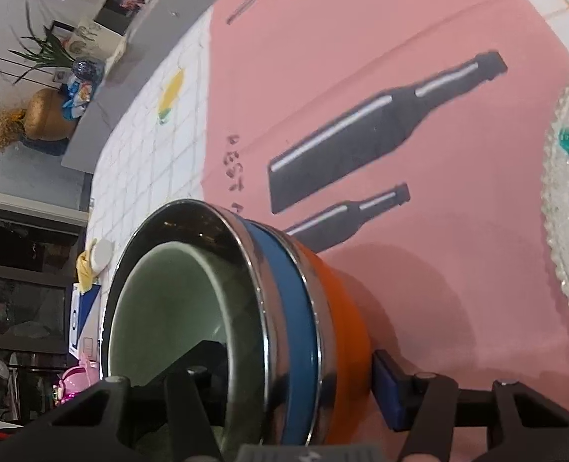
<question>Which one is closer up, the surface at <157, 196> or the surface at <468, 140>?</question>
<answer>the surface at <468, 140></answer>
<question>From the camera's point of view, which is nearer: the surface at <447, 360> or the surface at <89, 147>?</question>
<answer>the surface at <447, 360></answer>
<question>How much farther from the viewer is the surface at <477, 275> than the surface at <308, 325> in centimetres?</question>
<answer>4 cm</answer>
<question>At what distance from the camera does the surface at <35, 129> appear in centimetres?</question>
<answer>173 cm</answer>
